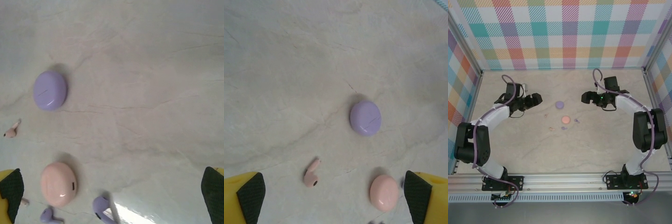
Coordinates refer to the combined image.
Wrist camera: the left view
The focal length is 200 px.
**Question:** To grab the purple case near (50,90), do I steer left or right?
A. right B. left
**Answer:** B

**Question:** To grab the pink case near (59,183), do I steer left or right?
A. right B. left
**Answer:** B

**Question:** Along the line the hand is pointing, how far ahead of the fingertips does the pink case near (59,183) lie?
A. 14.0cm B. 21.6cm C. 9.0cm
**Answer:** C

